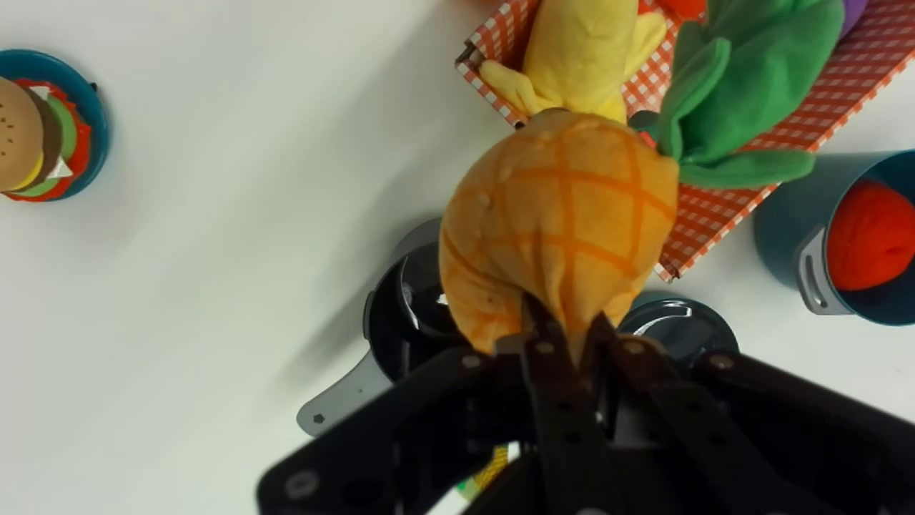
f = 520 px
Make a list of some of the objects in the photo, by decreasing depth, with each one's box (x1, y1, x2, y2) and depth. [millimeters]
- dark round pot lid: [619, 298, 739, 366]; 396 mm
- teal toy pot: [754, 150, 915, 325]; 363 mm
- red plush toy: [827, 180, 915, 290]; 340 mm
- teal toy plate: [0, 49, 110, 201]; 338 mm
- red checkered basket: [456, 0, 915, 282]; 307 mm
- yellow plush toy: [480, 0, 666, 122]; 284 mm

